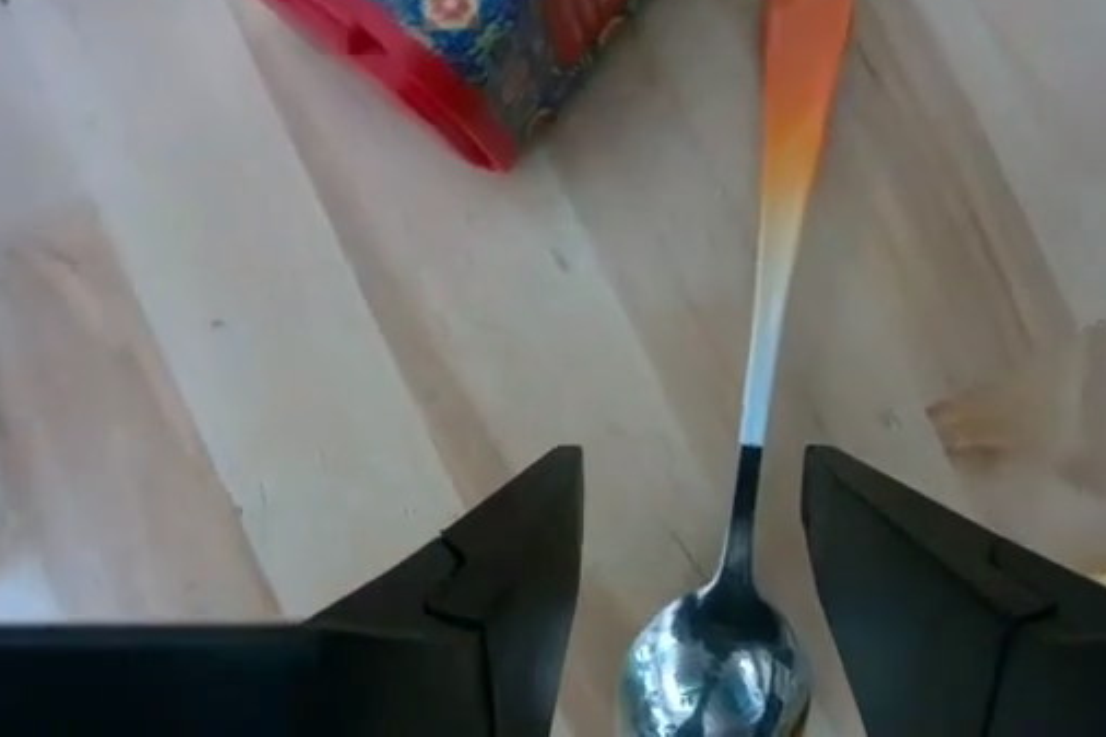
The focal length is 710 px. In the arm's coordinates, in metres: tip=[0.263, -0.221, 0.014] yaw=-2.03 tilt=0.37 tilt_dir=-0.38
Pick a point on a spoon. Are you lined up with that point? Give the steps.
Spoon: at (759, 388)
Spot straight below the gripper: (690, 450)
Offset right in the picture: about 0.013 m
Offset up in the picture: about 0.013 m
Picture right, in the arm's axes = (cos(yaw), sin(yaw)) = (cos(-2.03), sin(-2.03)) = (-0.443, -0.896)
Picture up, in the arm's axes = (-sin(yaw), cos(yaw)) = (0.896, -0.443)
Move = offset right * picture right + offset up * picture up = 0.013 * (-0.443, -0.896) + 0.013 * (0.896, -0.443) = (0.006, -0.017) m
Target = tip + move = (0.263, -0.221) + (0.006, -0.017) = (0.269, -0.238) m
Distance to move = sqrt(0.006^2 + (-0.017)^2) = 0.018 m
Lined up (within 0.02 m)? 0.018 < 0.02, so yes
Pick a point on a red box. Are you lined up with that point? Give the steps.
Red box: at (484, 29)
Spot straight below the gripper: (690, 450)
Offset right in the picture: about -0.031 m
Offset up in the picture: about 0.064 m
Picture right, in the arm's axes = (cos(yaw), sin(yaw)) = (cos(-2.03), sin(-2.03)) = (-0.443, -0.896)
Picture up, in the arm's axes = (-sin(yaw), cos(yaw)) = (0.896, -0.443)
Move = offset right * picture right + offset up * picture up = -0.031 * (-0.443, -0.896) + 0.064 * (0.896, -0.443) = (0.071, -0.001) m
Target = tip + move = (0.263, -0.221) + (0.071, -0.001) = (0.334, -0.222) m
Distance to move = sqrt(0.071^2 + (-0.001)^2) = 0.071 m
Lined up (within 0.02 m)? 0.071 >= 0.02, so no
